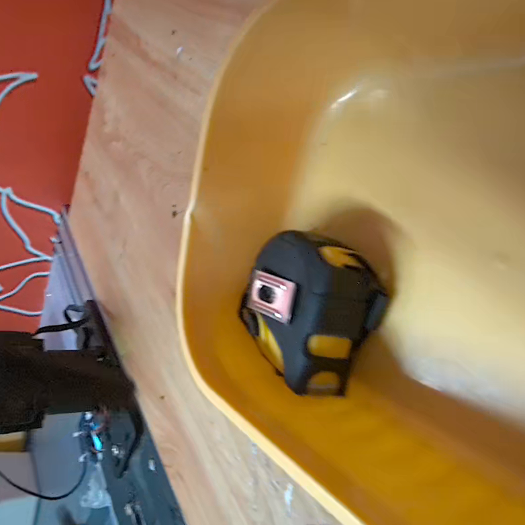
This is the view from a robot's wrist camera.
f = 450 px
For this image, determine the depth of the black tape measure. Report lengths in inches. -> 7.5
check: width of the black tape measure < 1.5 inches? Return a boolean. -> False
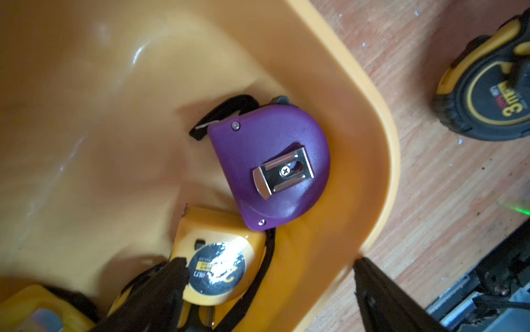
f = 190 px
For this image, determine the depth of the black tape measure seen at x=481, y=105. Report lengths in inches. -> 5.2
check: width of the purple tape measure seen at x=271, y=148 < 1 inch? Return a boolean. -> False
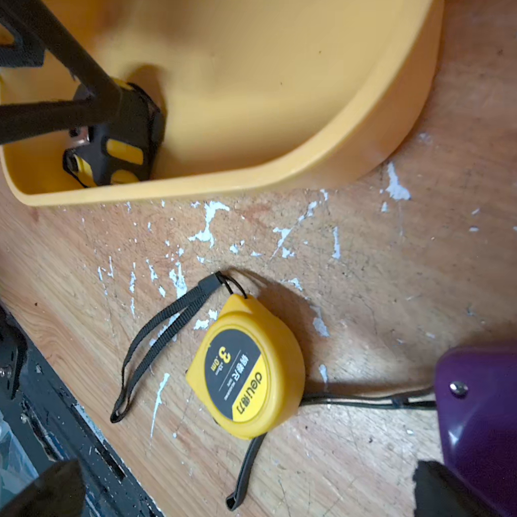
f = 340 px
For this image, determine the depth of the round yellow tape measure seen at x=244, y=375. Report lengths in inches. -> 6.1
check: width of the round yellow tape measure seen at x=244, y=375 < 4 inches? Return a boolean. -> True
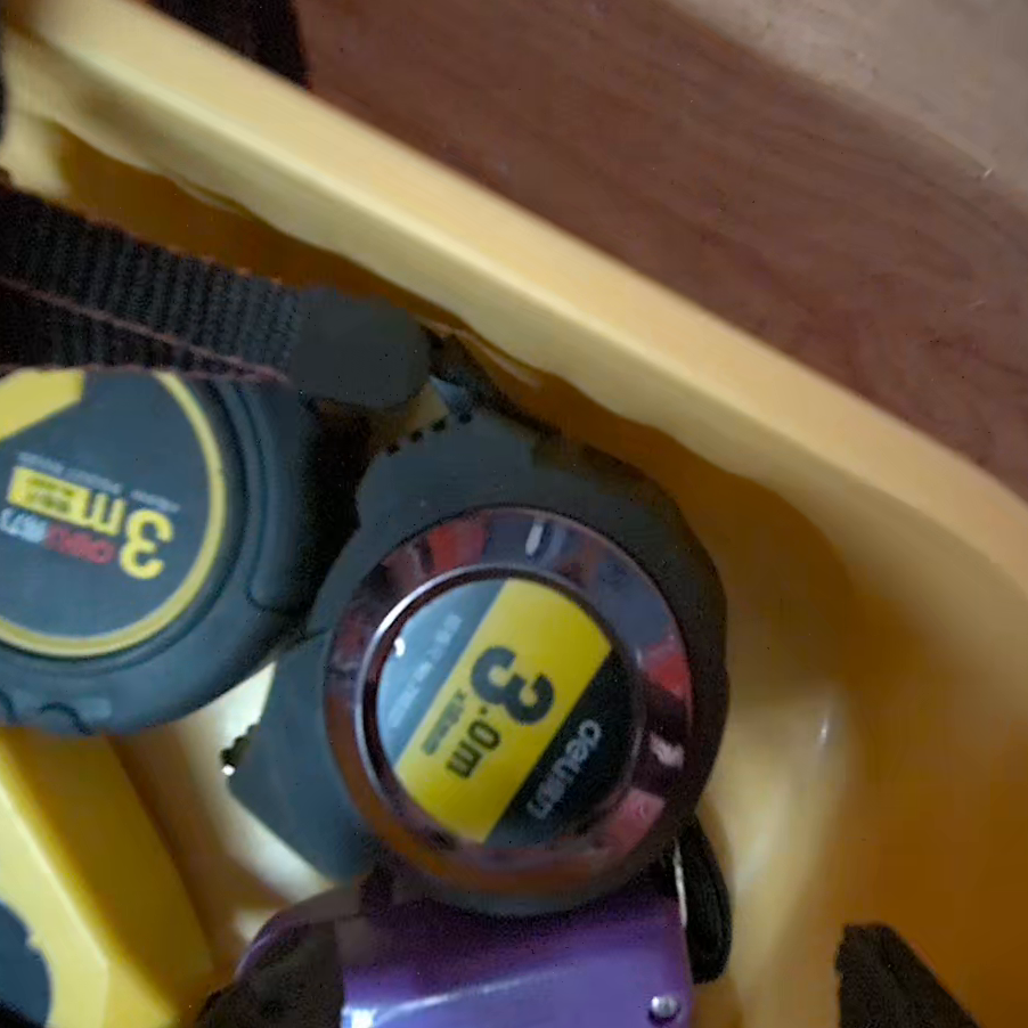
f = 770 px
For this image, determine the depth of the round black tape measure seen at x=484, y=736. Report lengths in inches. -> 3.9
check: width of the round black tape measure seen at x=484, y=736 < 0.98 inches? Return a boolean. -> False
